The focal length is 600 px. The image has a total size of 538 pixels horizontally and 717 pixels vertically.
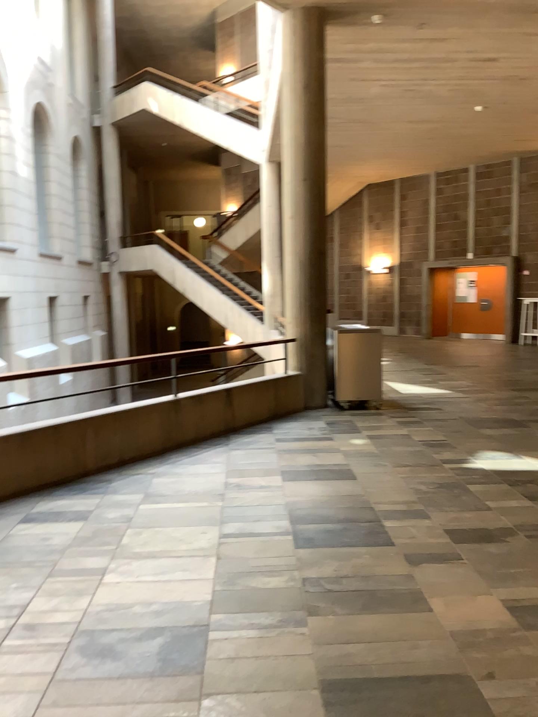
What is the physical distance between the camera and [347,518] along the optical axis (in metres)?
3.90

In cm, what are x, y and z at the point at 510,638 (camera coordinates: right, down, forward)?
(103, 123, 254)

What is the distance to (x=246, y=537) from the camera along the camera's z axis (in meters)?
3.63

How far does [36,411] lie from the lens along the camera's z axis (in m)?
4.77

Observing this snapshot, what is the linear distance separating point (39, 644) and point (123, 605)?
0.43 m

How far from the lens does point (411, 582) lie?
119 inches

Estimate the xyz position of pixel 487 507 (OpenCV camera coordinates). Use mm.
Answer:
(1485, 1057, 4027)

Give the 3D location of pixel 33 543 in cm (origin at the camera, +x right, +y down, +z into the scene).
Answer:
(-143, 118, 363)

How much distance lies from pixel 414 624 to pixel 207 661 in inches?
36.7

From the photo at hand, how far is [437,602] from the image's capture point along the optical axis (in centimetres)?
284

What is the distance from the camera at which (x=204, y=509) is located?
4.12 metres

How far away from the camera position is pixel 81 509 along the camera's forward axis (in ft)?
13.6

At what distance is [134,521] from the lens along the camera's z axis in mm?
3943

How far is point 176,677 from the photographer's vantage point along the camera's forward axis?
7.73 feet

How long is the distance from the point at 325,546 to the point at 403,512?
0.75 m

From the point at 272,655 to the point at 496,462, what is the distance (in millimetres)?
3121
